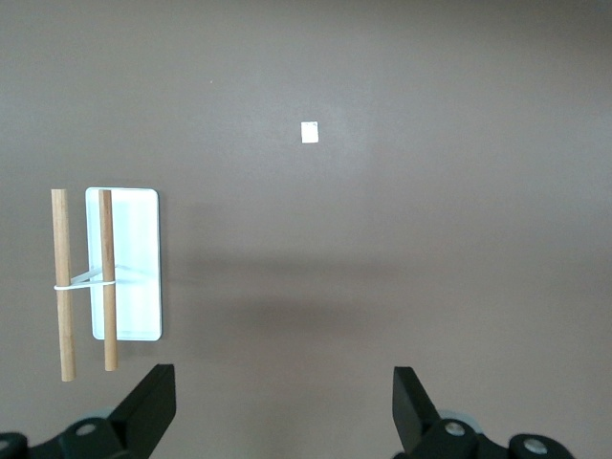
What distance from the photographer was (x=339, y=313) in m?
0.593

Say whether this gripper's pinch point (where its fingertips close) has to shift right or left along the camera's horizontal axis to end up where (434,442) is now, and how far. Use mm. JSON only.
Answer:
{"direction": "right", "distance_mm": 44}

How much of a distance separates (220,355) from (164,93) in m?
0.412

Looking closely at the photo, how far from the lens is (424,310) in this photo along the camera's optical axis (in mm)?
596

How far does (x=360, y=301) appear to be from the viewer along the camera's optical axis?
1.940 ft

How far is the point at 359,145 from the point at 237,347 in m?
0.371

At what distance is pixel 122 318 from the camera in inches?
22.82

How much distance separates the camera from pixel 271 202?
1.859ft

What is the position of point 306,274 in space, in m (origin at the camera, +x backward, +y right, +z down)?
(-0.583, -0.004, 0.065)

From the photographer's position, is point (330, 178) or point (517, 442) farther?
point (330, 178)

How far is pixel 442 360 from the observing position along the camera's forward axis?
0.608 m

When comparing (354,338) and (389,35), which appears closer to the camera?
(389,35)

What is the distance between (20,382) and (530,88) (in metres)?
0.923

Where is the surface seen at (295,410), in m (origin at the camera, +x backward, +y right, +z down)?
(-0.613, -0.023, 0.294)

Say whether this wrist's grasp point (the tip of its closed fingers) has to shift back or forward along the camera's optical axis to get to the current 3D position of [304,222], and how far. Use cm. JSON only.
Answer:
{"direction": "forward", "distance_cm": 40.8}

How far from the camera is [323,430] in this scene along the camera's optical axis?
61.9cm

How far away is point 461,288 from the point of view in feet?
1.945

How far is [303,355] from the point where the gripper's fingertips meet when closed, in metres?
0.456

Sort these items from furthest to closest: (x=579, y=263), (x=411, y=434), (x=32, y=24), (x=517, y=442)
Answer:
(x=579, y=263) > (x=32, y=24) > (x=411, y=434) > (x=517, y=442)

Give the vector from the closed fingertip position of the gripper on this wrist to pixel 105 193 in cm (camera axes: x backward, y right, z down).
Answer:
(-29.4, -24.3, -11.2)

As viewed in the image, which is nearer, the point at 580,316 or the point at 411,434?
the point at 411,434

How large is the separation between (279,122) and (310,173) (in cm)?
8.8

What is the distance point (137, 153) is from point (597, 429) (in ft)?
2.893

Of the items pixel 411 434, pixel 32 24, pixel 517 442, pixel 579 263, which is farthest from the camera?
pixel 579 263

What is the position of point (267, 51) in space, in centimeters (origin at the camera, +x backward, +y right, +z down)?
(-53.8, -6.1, -26.6)

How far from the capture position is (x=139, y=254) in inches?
22.32

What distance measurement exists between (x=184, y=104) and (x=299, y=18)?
0.210 m
